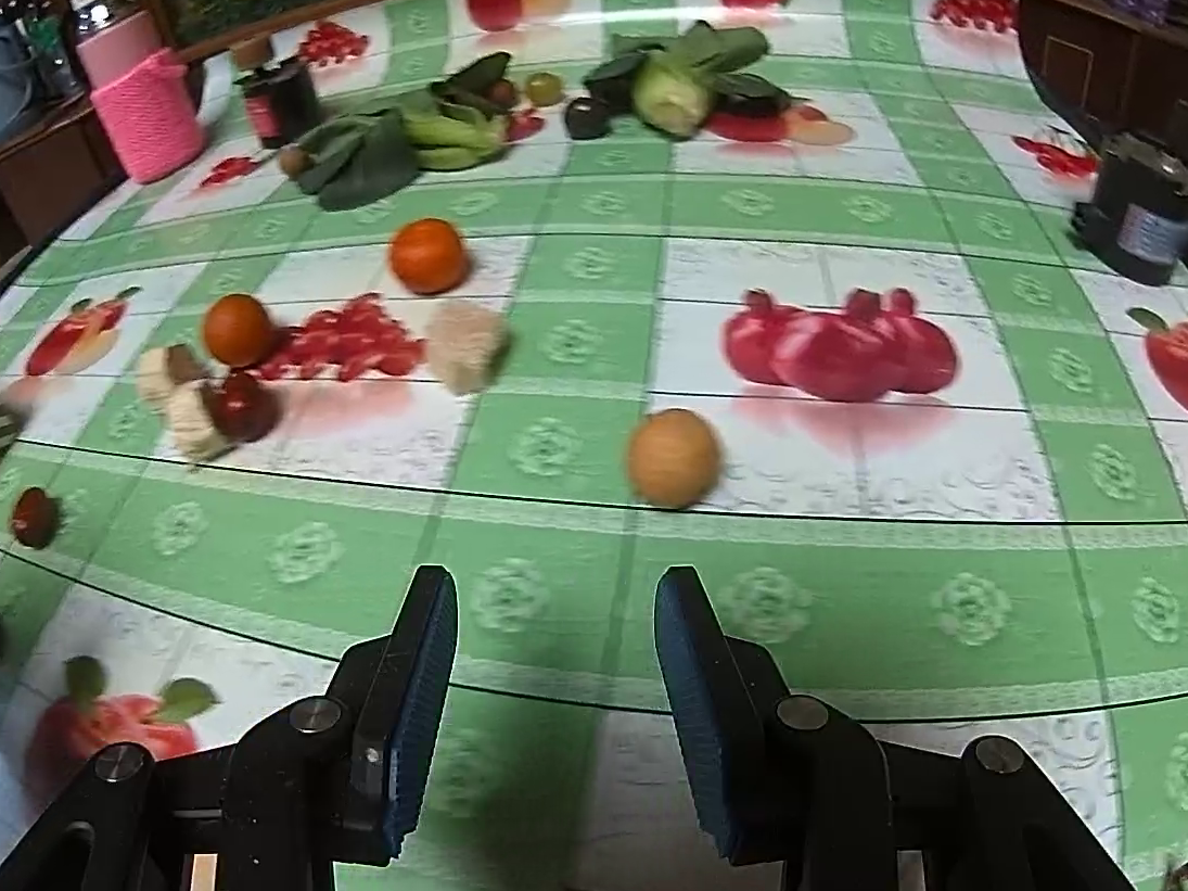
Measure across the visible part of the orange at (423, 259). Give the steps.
Actual size ≈ 3.1 cm
Endpoints: (394, 274), (461, 240)
Size in the image = √((461 − 394)² + (274 − 240)²) = 75 px
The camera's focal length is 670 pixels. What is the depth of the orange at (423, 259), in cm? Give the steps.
Depth = focal length × actual size / size in the image = 670 × 3.1 / 75 = 27.7 cm
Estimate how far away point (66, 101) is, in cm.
118.9
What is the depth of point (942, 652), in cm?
14.2
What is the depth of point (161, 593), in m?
0.192
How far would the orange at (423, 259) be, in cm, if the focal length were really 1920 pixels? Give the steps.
Depth = focal length × actual size / size in the image = 1920 × 3.1 / 75 = 79.4 cm
